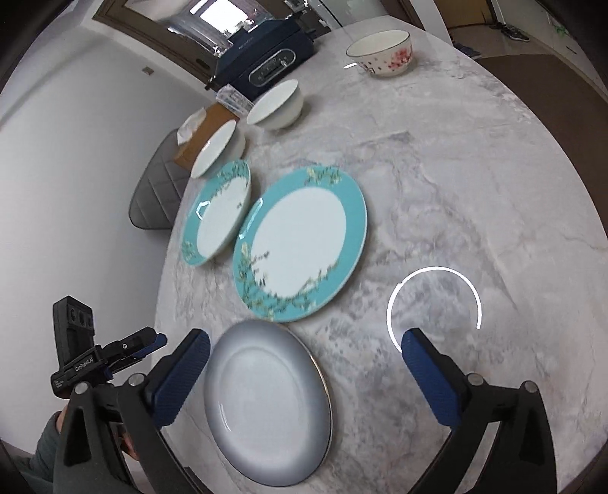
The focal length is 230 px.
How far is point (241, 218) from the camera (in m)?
0.350
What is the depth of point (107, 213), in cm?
77.2
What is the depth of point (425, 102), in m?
0.236
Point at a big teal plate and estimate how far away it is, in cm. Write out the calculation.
Location: (300, 241)
Edges: (252, 311), (346, 174)
Apparent size = √((346 - 252)² + (311 - 174)²) = 166 px
Physical size ≈ 20.2 cm
Distance from the camera = focal length · physical size / apparent size = 230 · 20.2 / 166 = 28.0 cm
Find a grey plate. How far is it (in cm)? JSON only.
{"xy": [266, 396], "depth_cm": 24.3}
